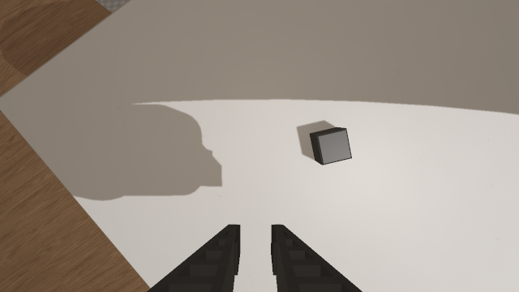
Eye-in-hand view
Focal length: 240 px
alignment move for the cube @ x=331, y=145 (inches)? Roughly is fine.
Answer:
2 inches to the right, 1 inch up
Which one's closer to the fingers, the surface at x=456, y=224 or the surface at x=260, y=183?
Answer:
the surface at x=260, y=183
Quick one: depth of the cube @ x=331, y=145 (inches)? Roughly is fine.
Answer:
6 inches
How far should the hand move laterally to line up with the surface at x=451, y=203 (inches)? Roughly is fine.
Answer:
6 inches to the right
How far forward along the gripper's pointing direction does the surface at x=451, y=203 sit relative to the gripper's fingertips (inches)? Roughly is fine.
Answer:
3 inches
